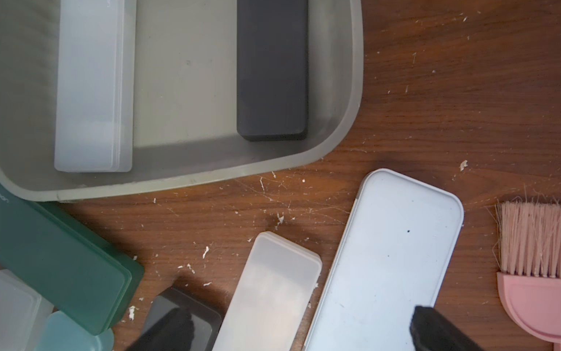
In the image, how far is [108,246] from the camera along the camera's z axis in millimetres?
276

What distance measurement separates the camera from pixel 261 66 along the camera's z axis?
22.9cm

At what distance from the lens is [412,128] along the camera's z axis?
0.245m

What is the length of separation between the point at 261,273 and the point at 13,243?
0.276m

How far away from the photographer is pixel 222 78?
0.900 ft

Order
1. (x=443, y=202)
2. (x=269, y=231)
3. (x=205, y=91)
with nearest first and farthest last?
(x=443, y=202) → (x=269, y=231) → (x=205, y=91)

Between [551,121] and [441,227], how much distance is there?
5.92 inches

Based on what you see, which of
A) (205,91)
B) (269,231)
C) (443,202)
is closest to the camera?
(443,202)

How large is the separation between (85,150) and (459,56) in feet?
1.291

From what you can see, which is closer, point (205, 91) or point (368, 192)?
point (368, 192)

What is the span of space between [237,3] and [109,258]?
10.66 inches

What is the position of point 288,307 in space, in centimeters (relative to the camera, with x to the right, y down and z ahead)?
(0.8, 11.5, 22.5)

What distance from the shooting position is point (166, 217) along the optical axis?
0.908 ft

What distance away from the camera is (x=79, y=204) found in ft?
0.969

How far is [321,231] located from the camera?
251 mm

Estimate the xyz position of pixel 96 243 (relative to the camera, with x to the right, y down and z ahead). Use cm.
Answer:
(-19.9, 6.9, 27.0)

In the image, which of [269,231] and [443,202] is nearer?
[443,202]

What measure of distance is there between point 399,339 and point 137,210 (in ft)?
0.957

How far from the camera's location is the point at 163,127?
0.921 feet

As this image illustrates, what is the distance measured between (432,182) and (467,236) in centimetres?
5.7

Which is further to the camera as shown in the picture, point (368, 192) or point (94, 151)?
point (94, 151)

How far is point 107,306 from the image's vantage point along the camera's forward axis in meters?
0.250

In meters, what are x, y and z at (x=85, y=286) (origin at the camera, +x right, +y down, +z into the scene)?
(-0.201, 0.107, 0.256)
